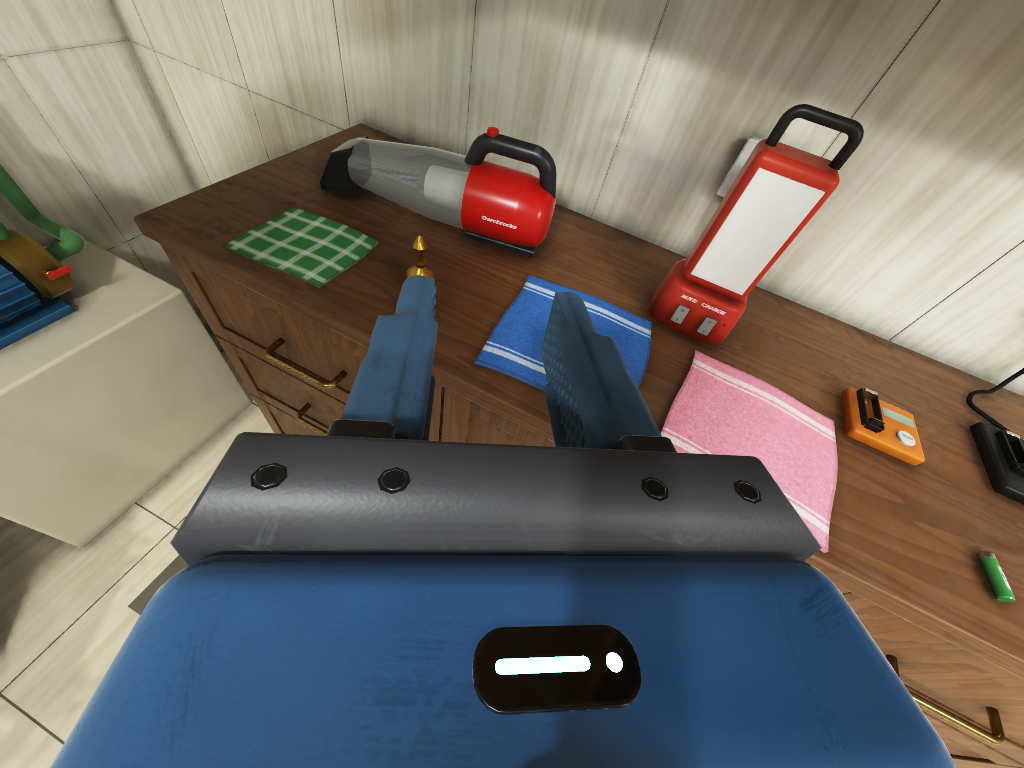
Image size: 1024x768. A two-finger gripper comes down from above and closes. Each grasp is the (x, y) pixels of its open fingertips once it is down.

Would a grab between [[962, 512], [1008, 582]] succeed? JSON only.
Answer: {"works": false, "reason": "misses"}

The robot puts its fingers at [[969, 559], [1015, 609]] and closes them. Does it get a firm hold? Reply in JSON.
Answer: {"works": false, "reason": "slips"}

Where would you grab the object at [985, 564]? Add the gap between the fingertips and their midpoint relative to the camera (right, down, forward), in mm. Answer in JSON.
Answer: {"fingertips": [[960, 534], [1020, 622]], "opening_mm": 86, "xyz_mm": [515, 207, 425]}

